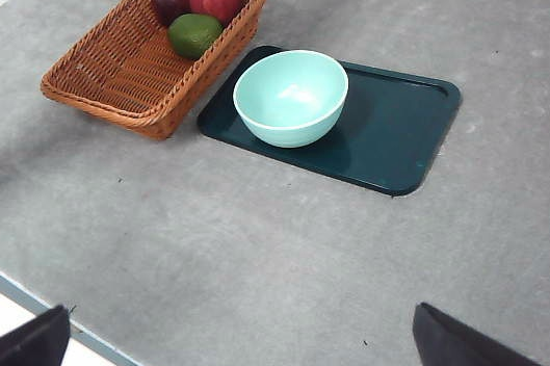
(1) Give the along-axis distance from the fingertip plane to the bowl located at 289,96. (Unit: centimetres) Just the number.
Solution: 44.5
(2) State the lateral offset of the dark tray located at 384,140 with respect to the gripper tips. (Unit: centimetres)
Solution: right 15.1
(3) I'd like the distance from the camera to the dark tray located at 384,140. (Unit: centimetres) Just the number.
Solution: 49.6
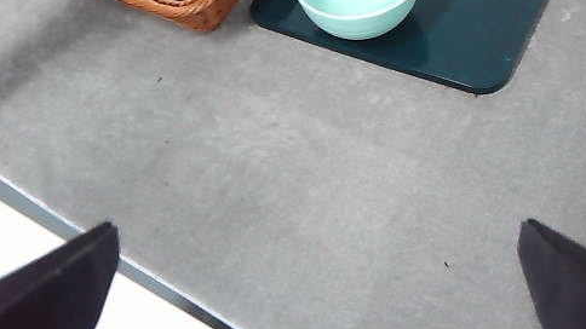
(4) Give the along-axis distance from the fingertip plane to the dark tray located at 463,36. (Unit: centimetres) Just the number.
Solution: 38.1
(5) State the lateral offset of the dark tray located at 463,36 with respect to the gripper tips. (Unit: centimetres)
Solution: right 13.1
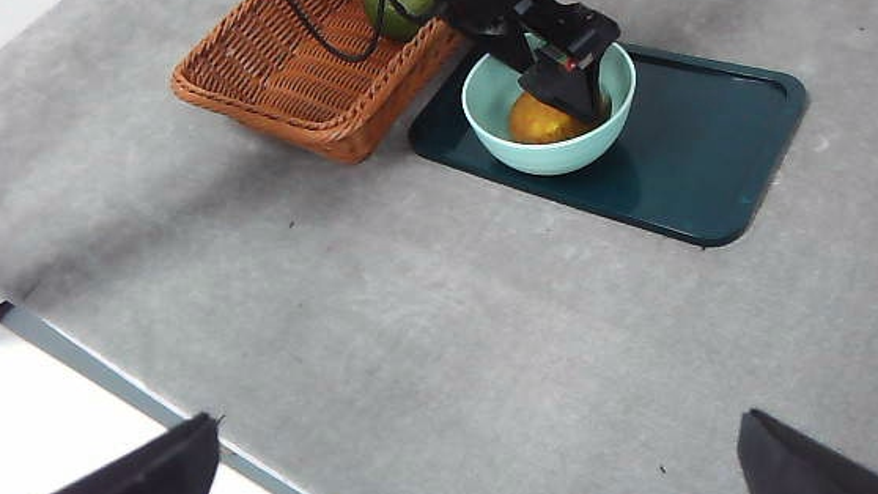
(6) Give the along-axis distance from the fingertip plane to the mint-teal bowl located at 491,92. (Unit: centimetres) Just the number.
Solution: 42.8
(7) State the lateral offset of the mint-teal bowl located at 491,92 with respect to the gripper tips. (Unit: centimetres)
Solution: right 1.0
